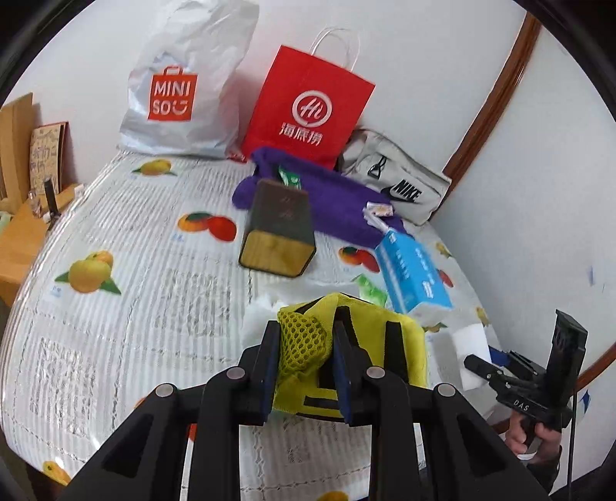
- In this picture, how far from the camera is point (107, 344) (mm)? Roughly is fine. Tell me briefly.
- Around 149 millimeters.
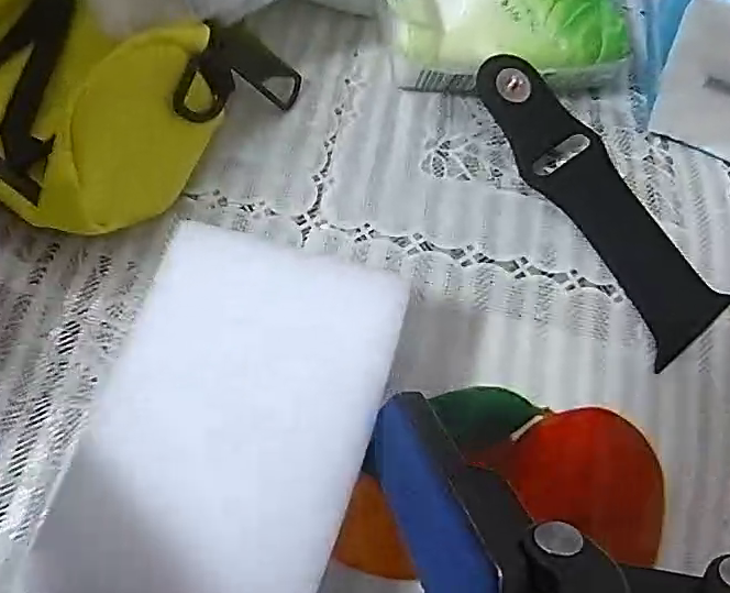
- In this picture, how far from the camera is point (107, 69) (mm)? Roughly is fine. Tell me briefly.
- Around 147 millimeters.
